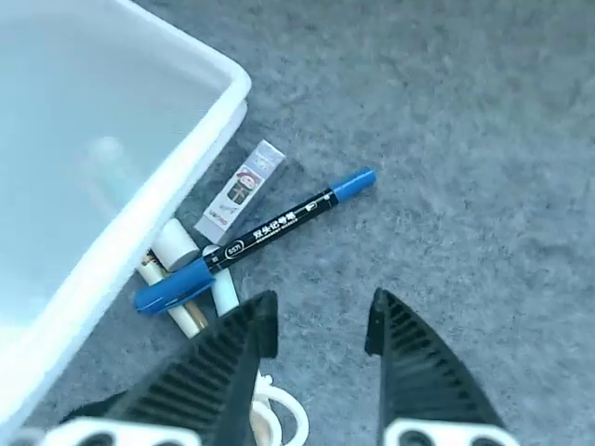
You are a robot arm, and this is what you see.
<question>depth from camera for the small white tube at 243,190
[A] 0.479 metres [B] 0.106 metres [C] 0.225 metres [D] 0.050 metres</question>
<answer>[C]</answer>
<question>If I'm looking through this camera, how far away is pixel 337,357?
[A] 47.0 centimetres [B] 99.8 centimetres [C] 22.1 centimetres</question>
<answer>[C]</answer>
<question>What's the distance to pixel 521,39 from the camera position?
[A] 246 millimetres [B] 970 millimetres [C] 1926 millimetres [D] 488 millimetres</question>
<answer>[A]</answer>
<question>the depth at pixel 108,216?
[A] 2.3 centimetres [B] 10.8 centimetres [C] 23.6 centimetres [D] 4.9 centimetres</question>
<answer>[C]</answer>
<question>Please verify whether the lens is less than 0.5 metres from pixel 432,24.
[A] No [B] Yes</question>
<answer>[B]</answer>
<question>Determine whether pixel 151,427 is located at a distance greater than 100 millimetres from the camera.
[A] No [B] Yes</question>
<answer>[A]</answer>
